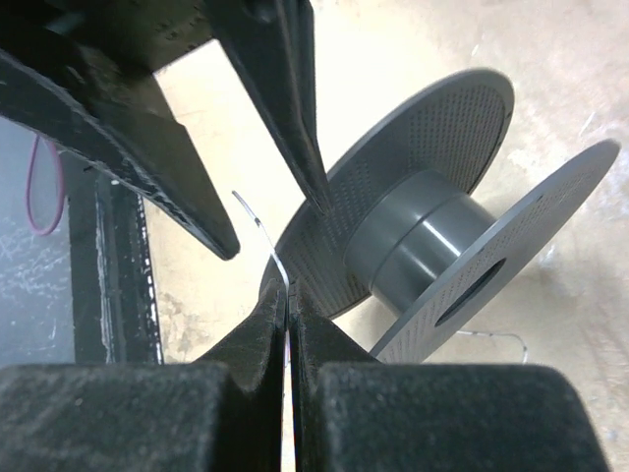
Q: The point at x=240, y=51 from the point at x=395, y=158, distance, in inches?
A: It's about 4.5 inches.
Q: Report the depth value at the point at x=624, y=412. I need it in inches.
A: About 11.2 inches.
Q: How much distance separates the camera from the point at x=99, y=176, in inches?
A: About 20.2 inches.
